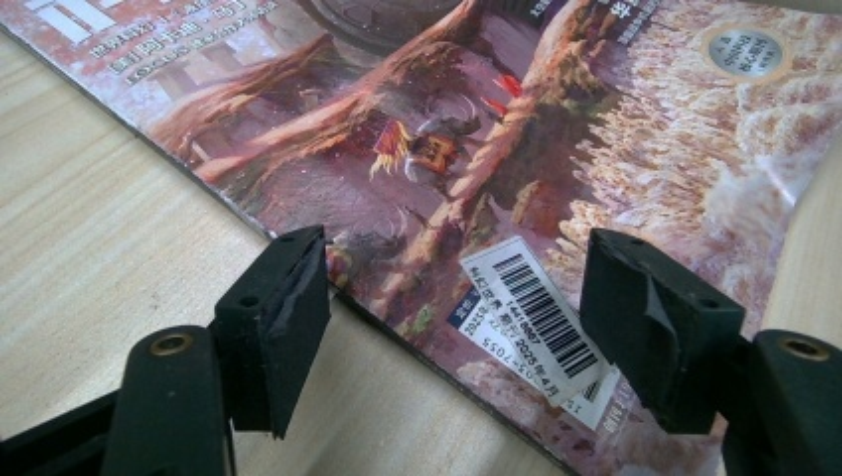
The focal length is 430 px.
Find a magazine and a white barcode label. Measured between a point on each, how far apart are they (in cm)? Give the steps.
Magazine: pixel (469, 127), depth: about 14.0 cm
White barcode label: pixel (525, 302), depth: about 11.1 cm
Difference across the image: about 5.4 cm
Depth difference = 14.0 - 11.1 = 2.9 cm
Distance = sqrt(difference across the image^2 + depth difference^2) = sqrt(5.4^2 + 2.9^2) = 6.1 cm
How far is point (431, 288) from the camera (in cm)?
11.0
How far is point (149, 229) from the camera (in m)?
0.113
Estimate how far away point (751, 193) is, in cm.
14.0
